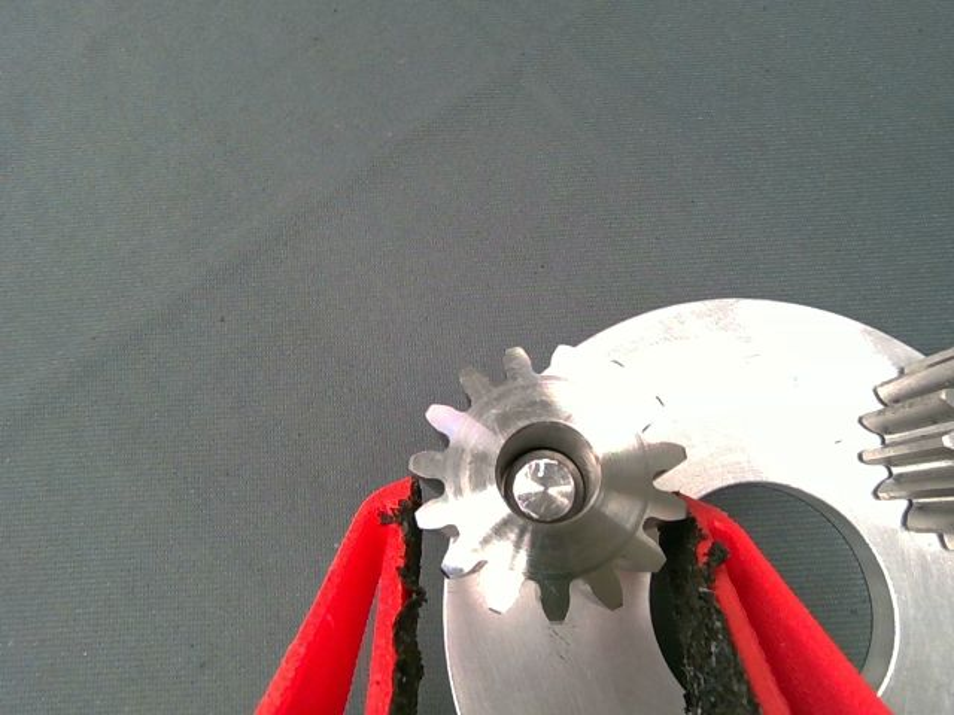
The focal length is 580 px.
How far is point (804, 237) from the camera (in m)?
0.147
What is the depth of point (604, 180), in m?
0.152
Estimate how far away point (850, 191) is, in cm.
15.0
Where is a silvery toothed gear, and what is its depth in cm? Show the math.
Position in the image: (552, 461)
Endpoints: (544, 373), (551, 620)
Apparent span = √((551 - 544)² + (620 - 373)²) = 247 px
Physical span ≈ 3.5 cm
Distance from the camera = focal length × physical span / apparent span = 580 × 3.5 / 247 = 8.2 cm
